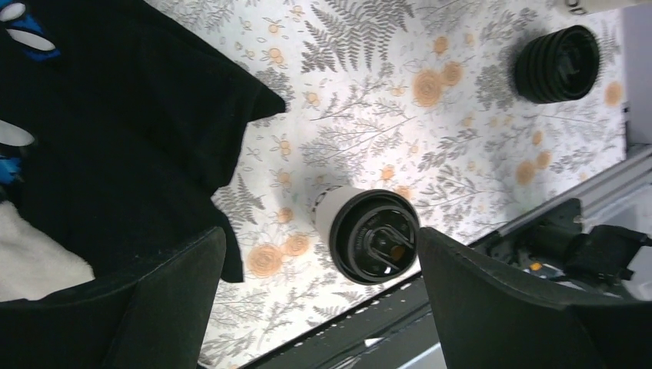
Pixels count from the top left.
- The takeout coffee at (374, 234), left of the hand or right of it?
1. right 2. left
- 1.
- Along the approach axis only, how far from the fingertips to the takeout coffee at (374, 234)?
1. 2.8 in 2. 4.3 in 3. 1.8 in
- 1.
